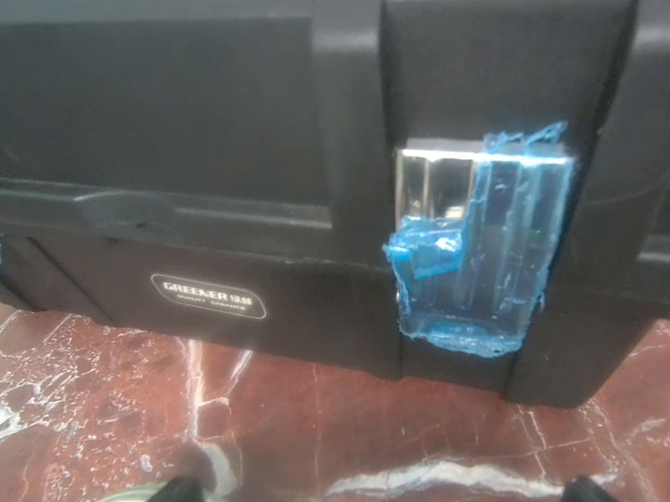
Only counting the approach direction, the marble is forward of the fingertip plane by 56 millimeters.
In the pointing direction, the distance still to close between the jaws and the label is 101 millimeters.
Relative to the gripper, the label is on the left.
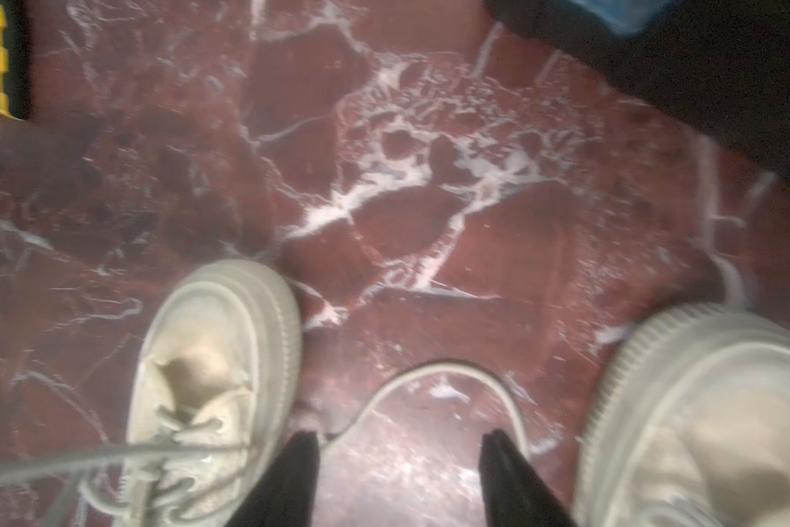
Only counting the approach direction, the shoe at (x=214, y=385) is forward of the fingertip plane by 94 millimeters.
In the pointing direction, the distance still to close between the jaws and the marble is 200 millimeters.
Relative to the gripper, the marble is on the left.
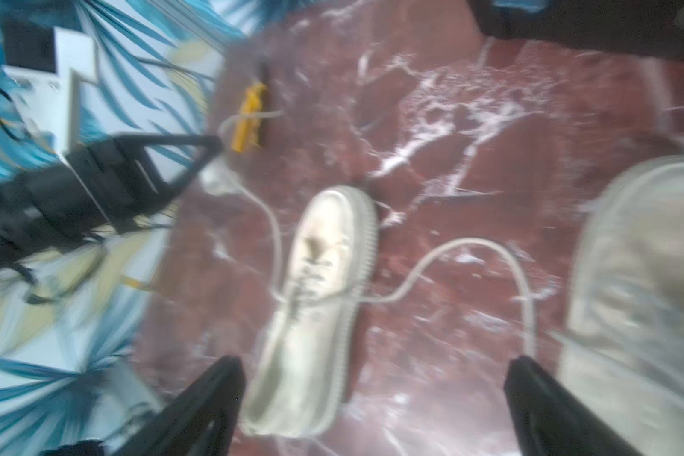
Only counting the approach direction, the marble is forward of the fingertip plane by 239 millimeters.
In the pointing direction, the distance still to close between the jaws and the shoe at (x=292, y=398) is 103 millimeters.
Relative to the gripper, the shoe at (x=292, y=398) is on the left.
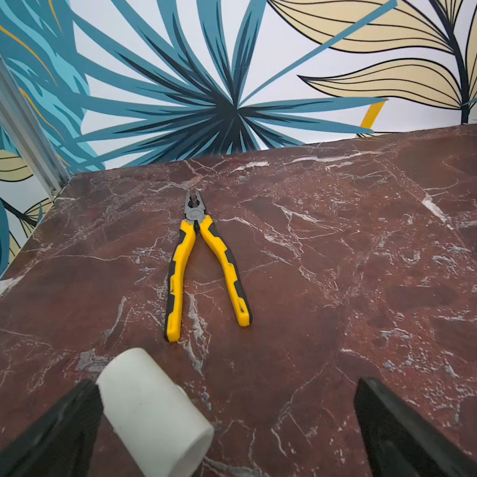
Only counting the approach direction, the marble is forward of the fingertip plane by 152 millimeters.
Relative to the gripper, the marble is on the right.
